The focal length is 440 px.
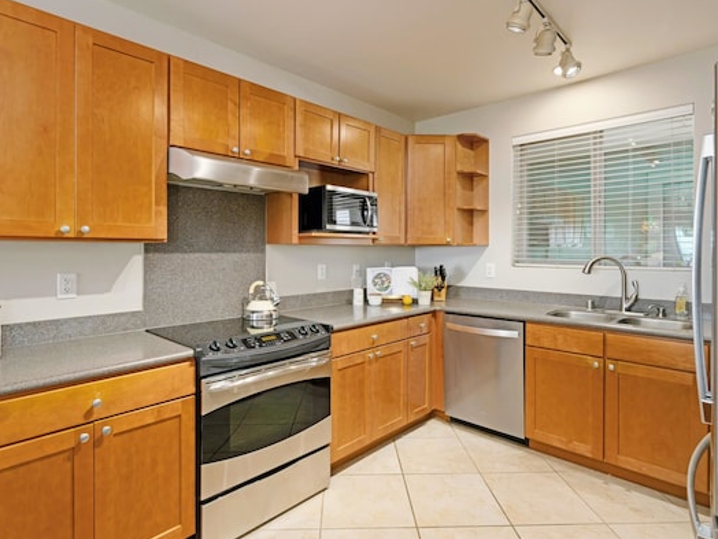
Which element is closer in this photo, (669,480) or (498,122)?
(669,480)

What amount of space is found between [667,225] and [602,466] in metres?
1.58

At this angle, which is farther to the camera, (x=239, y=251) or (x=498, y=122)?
(x=498, y=122)

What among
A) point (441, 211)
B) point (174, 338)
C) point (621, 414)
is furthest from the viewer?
point (441, 211)

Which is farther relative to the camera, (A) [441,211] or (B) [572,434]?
(A) [441,211]

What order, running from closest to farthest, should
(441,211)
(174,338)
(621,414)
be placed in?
(174,338) → (621,414) → (441,211)

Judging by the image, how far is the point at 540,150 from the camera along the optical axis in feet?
11.3

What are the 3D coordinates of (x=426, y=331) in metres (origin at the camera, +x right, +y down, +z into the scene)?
(0.49, 0.45, 3.21)

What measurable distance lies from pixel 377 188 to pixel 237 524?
227 centimetres

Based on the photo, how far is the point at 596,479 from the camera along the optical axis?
8.46ft

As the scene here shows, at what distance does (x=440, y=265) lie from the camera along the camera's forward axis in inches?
157

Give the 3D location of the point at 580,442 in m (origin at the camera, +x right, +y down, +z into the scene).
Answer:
(1.33, 1.04, 2.65)

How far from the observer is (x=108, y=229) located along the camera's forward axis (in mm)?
1880

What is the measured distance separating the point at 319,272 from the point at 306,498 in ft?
5.01

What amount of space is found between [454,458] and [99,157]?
2.57 m

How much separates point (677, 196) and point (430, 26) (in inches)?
74.3

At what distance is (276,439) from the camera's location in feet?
7.09

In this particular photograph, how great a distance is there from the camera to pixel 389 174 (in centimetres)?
336

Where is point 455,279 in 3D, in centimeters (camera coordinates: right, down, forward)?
(85, 9, 391)

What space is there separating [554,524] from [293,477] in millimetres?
1314

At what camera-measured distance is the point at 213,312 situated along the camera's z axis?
8.59ft

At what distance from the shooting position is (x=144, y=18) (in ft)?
7.61

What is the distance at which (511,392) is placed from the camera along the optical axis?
9.62ft
